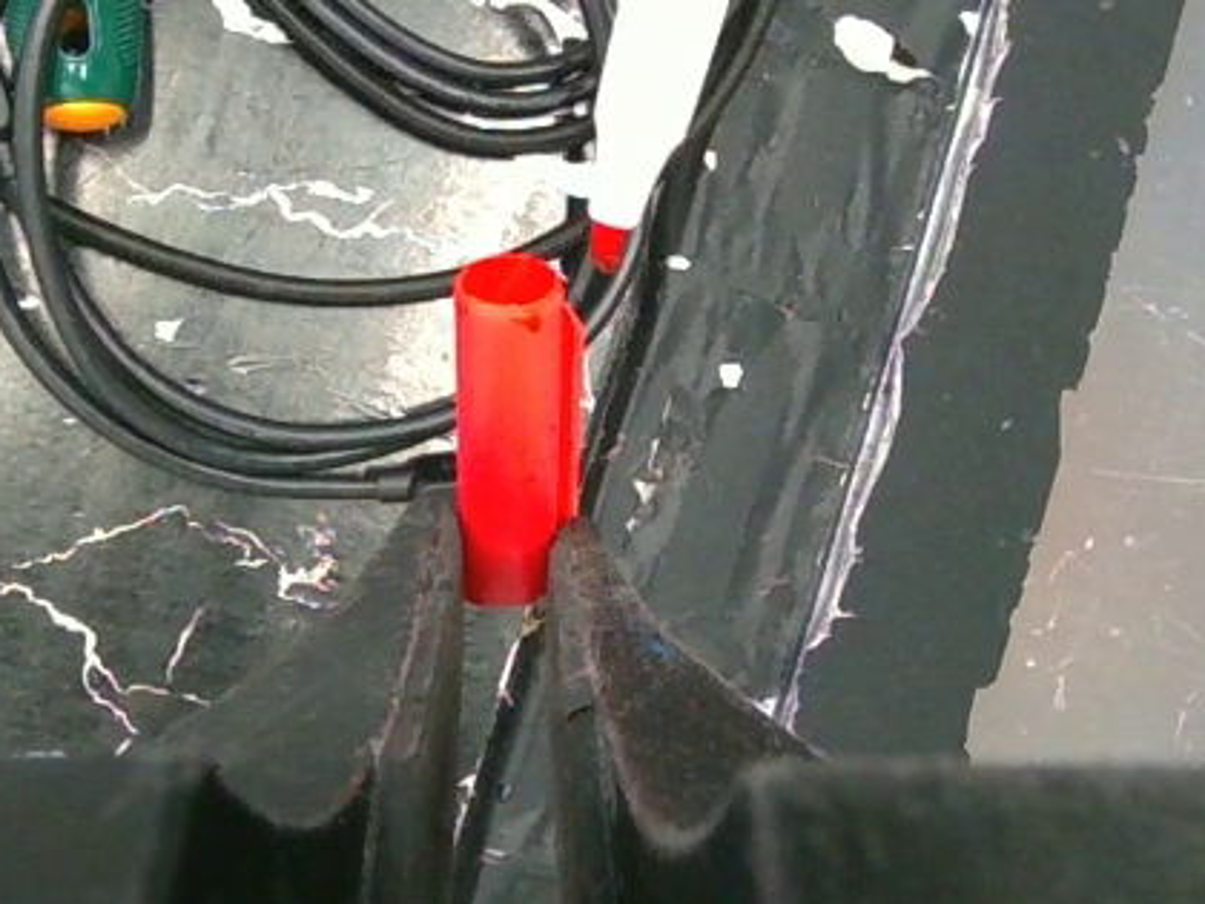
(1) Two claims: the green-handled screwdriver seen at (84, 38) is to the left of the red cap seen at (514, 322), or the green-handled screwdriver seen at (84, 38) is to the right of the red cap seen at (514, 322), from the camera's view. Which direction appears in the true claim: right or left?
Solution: left
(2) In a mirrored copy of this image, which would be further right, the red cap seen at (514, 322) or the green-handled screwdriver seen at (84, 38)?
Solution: the green-handled screwdriver
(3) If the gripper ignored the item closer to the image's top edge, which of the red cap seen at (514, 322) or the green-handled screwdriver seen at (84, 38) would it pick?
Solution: the red cap
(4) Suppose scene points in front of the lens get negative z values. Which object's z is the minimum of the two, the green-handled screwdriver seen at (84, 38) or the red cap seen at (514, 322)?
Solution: the green-handled screwdriver
